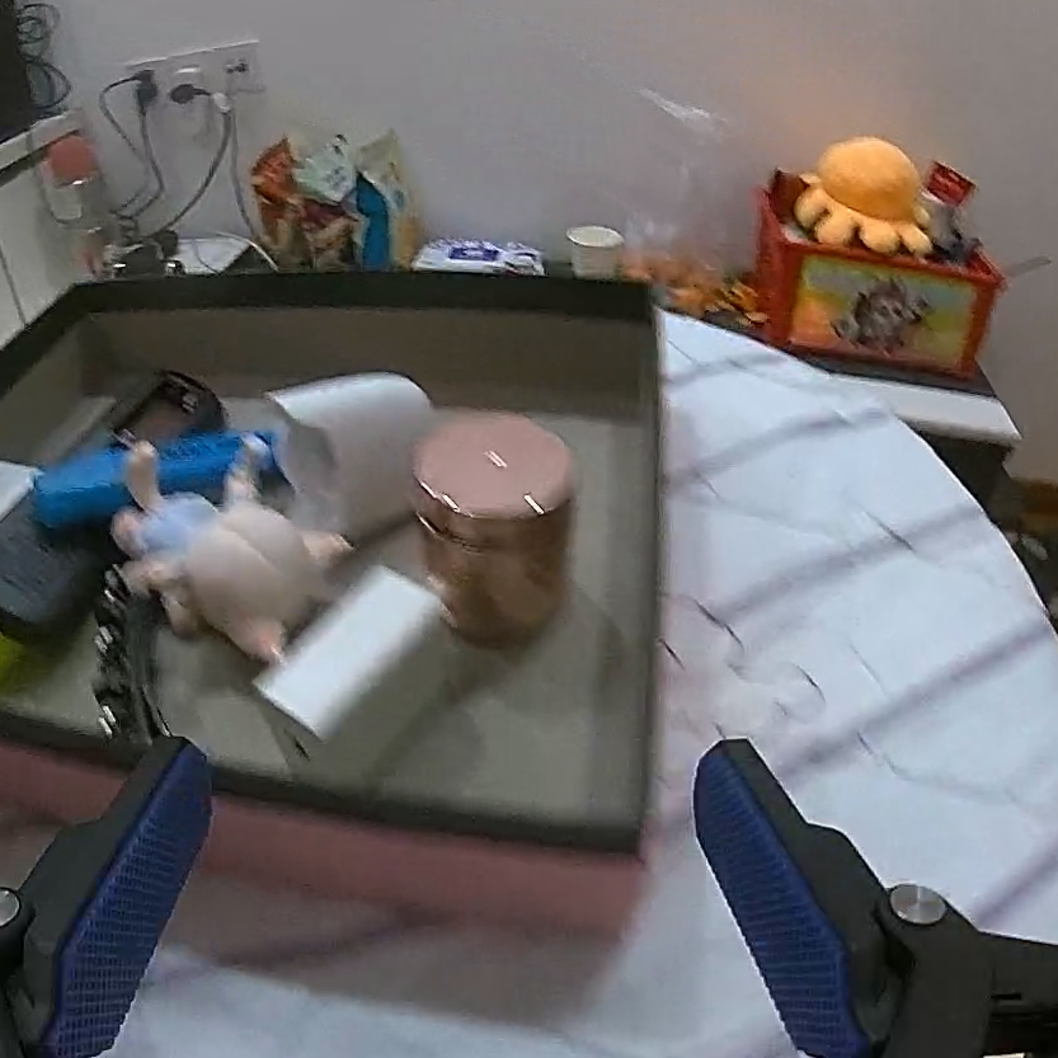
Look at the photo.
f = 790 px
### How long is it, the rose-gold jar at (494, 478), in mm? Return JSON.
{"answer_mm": 69}

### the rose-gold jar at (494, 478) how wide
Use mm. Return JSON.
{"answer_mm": 42}

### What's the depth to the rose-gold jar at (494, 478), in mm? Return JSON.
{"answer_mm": 217}

